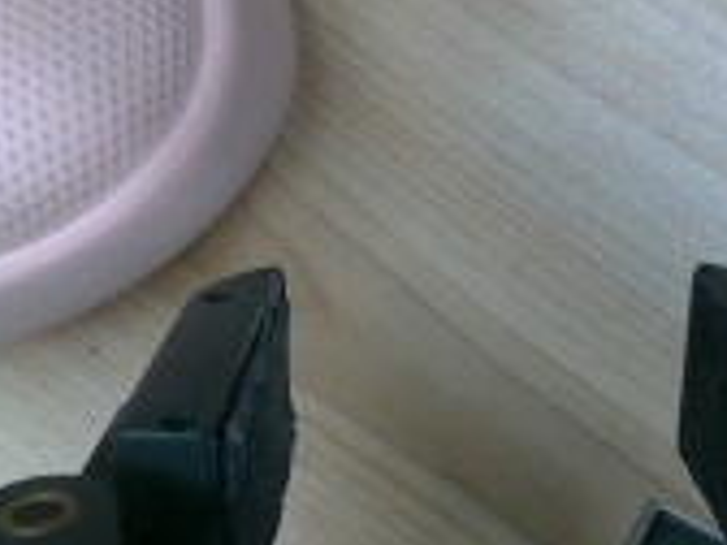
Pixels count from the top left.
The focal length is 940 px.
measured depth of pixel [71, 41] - 12.3 centimetres
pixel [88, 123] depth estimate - 12.3 centimetres
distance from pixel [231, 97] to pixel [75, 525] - 7.6 centimetres
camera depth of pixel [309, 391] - 14.8 centimetres
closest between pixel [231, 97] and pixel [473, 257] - Pixel [231, 97]
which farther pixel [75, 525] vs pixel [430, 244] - Pixel [430, 244]
